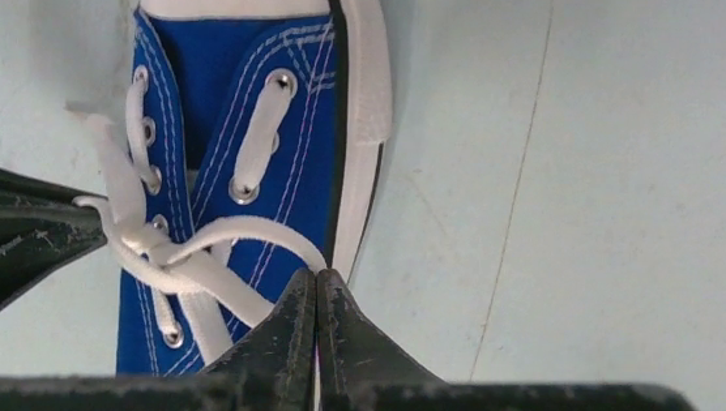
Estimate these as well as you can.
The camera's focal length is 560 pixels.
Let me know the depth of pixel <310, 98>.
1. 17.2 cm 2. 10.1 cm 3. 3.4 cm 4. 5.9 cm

1

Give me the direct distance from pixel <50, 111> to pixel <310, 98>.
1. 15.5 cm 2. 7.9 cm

1

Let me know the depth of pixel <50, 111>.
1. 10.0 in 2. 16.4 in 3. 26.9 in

1

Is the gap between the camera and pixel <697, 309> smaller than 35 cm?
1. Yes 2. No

1

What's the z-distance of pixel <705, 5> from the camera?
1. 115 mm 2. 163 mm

2

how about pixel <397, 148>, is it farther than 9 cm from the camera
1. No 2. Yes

2

